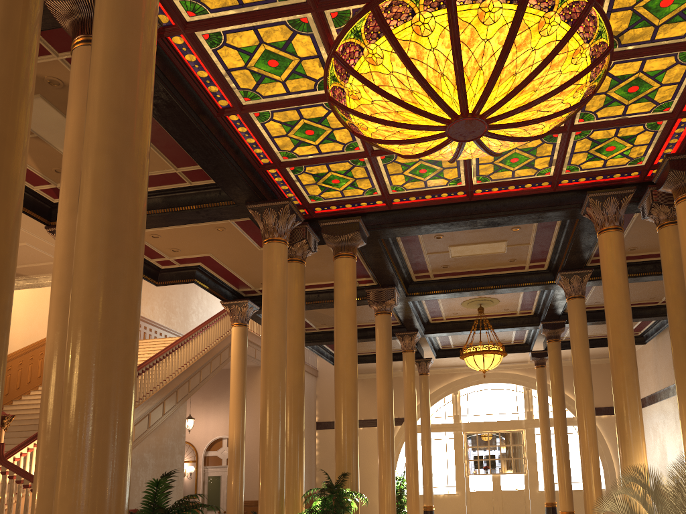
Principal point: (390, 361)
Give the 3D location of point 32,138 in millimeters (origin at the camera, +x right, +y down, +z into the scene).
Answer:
(-4360, -2693, 7064)

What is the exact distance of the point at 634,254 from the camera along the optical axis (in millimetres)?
11705

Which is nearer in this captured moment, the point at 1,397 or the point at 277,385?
the point at 1,397

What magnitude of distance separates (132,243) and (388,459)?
8.98 meters

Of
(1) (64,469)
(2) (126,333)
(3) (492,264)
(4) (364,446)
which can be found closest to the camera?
(1) (64,469)

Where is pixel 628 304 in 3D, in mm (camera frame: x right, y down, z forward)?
(3330, -788, 8113)

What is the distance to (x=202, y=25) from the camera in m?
5.33

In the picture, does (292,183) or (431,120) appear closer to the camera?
(431,120)

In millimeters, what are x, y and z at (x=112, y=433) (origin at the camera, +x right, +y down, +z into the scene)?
(-1402, 370, 2963)

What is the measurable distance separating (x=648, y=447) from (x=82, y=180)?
20.9 m

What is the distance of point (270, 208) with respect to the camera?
26.9 feet

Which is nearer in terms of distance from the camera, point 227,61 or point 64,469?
point 64,469

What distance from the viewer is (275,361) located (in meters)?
7.93

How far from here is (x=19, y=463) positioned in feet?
30.0

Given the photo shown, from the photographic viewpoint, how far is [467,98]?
18.7 feet

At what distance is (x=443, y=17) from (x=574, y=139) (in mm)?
3114

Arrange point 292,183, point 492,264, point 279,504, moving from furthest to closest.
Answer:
point 492,264 → point 292,183 → point 279,504

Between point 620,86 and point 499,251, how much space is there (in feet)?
16.3

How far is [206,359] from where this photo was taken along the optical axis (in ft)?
50.5

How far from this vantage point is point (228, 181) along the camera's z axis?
763 cm

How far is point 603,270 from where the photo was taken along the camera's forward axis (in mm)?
8313

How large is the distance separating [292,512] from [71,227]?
17.5 ft

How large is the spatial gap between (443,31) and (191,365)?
11.3 metres
